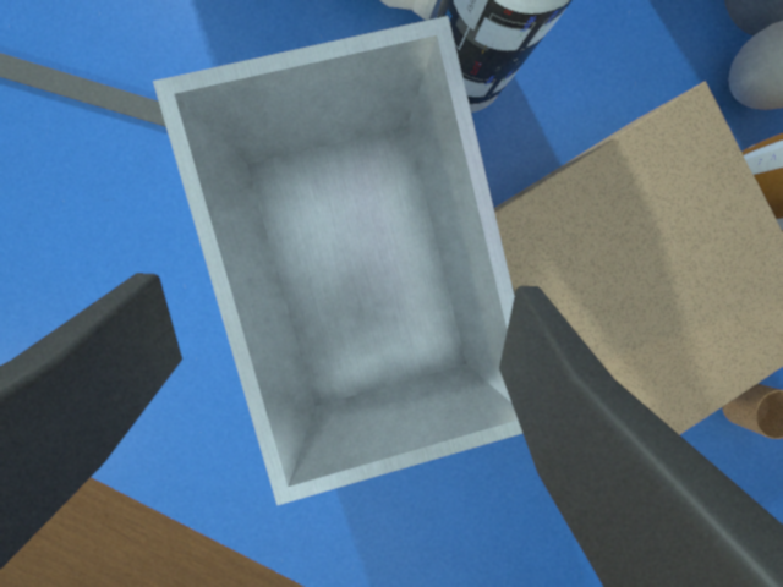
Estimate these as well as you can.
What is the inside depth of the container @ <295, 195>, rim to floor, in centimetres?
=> Approximately 10.8 cm
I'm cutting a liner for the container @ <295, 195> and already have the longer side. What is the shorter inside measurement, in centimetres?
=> Approximately 11.6 cm
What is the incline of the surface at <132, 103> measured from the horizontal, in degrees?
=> Approximately 0 deg
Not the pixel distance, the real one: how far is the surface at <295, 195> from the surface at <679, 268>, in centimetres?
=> Approximately 25.5 cm
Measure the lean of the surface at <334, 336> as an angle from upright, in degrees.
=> Approximately 90 deg
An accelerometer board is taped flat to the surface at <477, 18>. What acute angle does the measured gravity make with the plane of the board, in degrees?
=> Approximately 0 deg
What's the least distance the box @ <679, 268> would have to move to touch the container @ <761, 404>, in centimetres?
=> Approximately 4.1 cm
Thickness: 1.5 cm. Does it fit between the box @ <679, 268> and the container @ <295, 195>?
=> No
